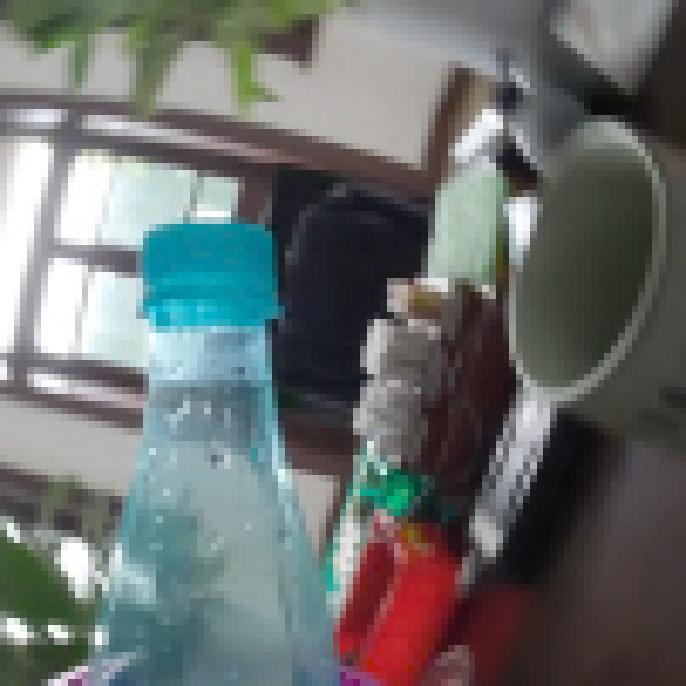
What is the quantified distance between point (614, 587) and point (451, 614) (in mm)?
171

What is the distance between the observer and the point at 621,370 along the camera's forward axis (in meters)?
0.147

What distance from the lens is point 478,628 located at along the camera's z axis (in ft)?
1.139

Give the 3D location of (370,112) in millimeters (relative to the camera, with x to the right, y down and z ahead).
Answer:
(218, -1409, 3443)

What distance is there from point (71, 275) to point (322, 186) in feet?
9.839

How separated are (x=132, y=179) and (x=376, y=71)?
1673 millimetres

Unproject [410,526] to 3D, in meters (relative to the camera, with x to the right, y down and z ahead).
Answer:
(0.055, 0.136, 0.436)

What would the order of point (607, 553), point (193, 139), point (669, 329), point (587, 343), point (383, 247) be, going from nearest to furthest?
point (669, 329) → point (587, 343) → point (607, 553) → point (383, 247) → point (193, 139)

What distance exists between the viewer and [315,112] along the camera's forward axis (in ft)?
11.126

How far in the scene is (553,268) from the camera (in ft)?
0.743

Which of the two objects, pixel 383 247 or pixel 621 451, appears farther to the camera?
pixel 383 247

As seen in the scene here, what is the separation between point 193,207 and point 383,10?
10.856ft

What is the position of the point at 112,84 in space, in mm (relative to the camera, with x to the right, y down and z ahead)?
(-1279, -1593, 3125)

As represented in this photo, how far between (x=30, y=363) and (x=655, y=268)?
395.0 centimetres

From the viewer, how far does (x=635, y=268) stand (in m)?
0.219

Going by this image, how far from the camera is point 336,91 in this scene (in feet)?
11.129

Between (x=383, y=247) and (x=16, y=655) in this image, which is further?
(x=383, y=247)

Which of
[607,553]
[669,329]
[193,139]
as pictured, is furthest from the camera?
[193,139]

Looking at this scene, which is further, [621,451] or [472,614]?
[472,614]

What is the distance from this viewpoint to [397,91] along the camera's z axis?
3450 millimetres

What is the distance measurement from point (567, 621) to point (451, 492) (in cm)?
16.2

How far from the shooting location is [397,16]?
0.452 m

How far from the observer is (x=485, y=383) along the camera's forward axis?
15.89 inches
